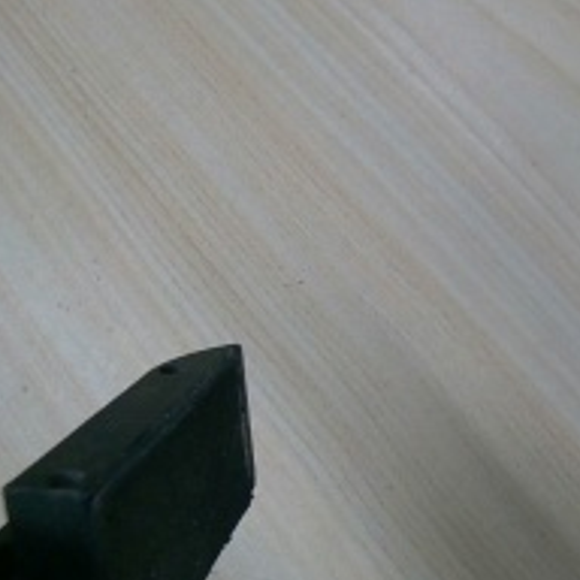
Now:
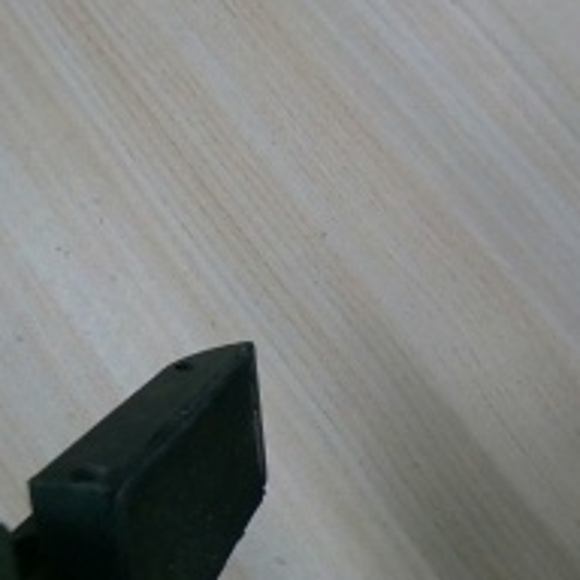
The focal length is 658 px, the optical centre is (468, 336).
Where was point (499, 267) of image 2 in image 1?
[460, 304]
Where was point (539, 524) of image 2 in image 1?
[505, 536]
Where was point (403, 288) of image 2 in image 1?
[373, 327]
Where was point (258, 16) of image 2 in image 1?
[237, 91]
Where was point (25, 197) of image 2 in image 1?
[29, 260]
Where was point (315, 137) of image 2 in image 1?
[291, 195]
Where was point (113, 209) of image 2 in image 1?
[109, 268]
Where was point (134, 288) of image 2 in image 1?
[129, 337]
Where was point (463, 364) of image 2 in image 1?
[430, 392]
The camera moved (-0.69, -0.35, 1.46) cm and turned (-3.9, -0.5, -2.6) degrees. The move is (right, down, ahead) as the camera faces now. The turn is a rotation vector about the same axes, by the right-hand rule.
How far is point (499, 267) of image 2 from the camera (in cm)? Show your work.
Same point in image 1: (460, 304)
Lens distortion: small
Corrected for the turn = (460, 304) rotated by (3.9, 0.5, 2.6) degrees = (468, 259)
Parallax in x = 468 - 499 = -31 px
Pixels from centre = 468 - 468 = 0 px
Depth = (focal length * move right - pixels from centre * move ahead) / parallax = (658 * (-0.69) - 0 * 1.46) / (-31) = (-454.02 - 0) / (-31) = -454.02 / (-31) = 14.6 cm
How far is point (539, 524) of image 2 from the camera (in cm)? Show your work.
Same point in image 1: (505, 536)
Lens distortion: small
Corrected for the turn = (505, 536) rotated by (3.9, 0.5, 2.6) degrees = (502, 490)
Parallax in x = 502 - 539 = -37 px
Pixels from centre = 502 - 468 = 34 px
Depth = (focal length * move right - pixels from centre * move ahead) / parallax = (658 * (-0.69) - 34 * 1.46) / (-37) = (-454.02 - 49.64) / (-37) = -503.66 / (-37) = 13.6 cm
